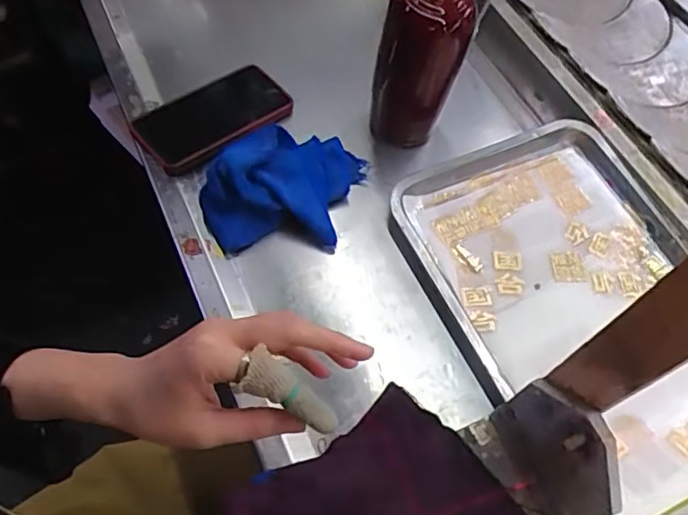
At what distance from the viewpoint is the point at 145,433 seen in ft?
1.19

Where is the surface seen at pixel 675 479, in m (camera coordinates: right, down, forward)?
(0.264, 0.177, 0.467)

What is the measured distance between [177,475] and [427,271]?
1.045ft

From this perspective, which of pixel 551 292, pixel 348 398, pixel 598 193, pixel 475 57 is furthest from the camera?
pixel 475 57

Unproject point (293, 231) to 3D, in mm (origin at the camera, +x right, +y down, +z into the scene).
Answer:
(-50, -26, 575)

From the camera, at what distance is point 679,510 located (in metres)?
0.47

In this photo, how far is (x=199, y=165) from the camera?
602 mm

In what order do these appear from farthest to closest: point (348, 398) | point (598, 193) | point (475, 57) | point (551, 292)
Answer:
point (475, 57) > point (598, 193) > point (551, 292) > point (348, 398)

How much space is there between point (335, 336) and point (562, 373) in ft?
0.55

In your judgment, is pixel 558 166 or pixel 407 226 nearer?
pixel 407 226

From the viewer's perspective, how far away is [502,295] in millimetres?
561

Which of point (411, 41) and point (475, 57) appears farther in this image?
point (475, 57)

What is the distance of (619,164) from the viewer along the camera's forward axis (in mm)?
642

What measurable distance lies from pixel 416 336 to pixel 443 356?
3.1 cm

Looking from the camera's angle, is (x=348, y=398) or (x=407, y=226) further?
(x=407, y=226)

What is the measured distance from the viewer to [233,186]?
544 mm

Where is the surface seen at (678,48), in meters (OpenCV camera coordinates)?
(0.421, -0.263, 0.739)

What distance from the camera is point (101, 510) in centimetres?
52.2

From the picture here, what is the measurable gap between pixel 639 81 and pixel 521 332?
0.38 meters

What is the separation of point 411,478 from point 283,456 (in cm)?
10.5

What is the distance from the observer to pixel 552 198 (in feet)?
2.03

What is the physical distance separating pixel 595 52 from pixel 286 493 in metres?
0.63

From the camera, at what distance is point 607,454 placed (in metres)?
0.38
